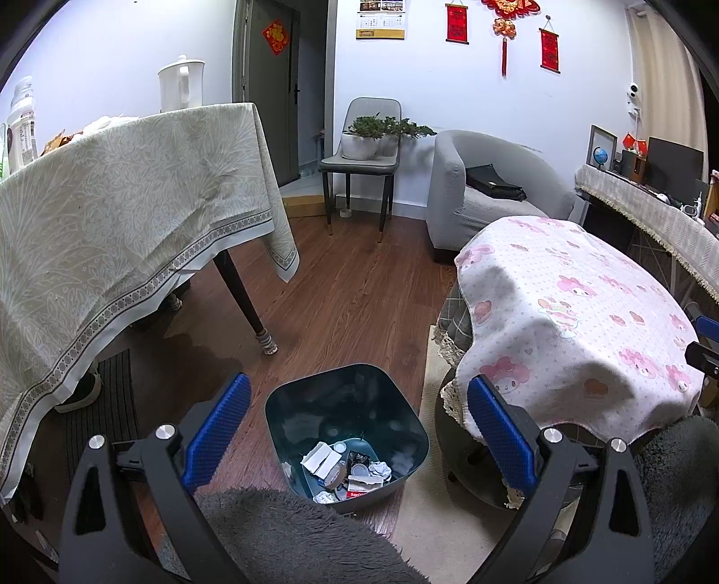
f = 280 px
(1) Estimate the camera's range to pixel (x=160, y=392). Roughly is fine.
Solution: Approximately 682 mm
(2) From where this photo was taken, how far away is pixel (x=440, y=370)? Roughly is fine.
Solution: Approximately 819 mm
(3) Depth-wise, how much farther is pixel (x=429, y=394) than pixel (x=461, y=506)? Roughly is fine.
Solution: Approximately 279 mm
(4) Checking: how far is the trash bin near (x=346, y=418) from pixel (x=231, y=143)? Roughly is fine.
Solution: Approximately 620 mm
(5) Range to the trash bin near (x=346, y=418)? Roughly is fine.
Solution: Approximately 586 mm
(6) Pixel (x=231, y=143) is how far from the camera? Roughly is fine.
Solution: Approximately 412 mm
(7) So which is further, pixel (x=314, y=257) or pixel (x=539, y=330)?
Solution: Pixel (x=314, y=257)
